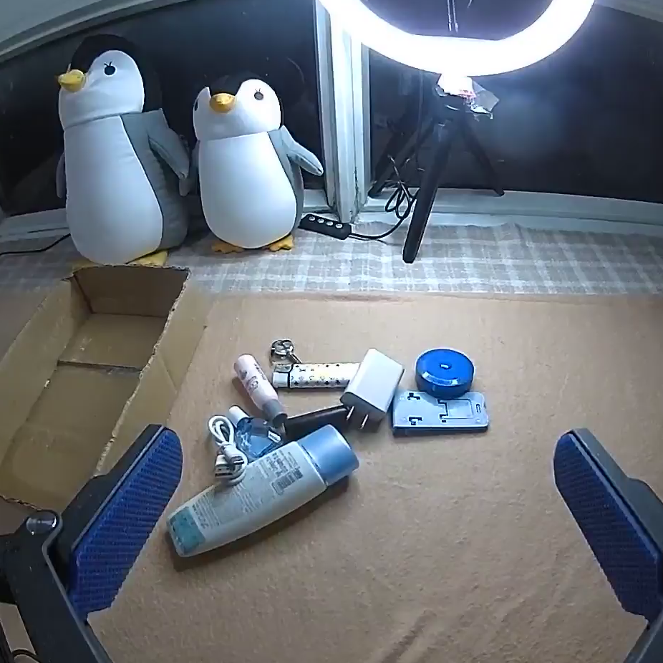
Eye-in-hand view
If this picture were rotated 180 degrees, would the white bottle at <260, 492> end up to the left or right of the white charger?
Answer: right
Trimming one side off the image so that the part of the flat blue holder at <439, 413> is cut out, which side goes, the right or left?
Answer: right
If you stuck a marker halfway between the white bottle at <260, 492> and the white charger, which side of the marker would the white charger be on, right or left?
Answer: right
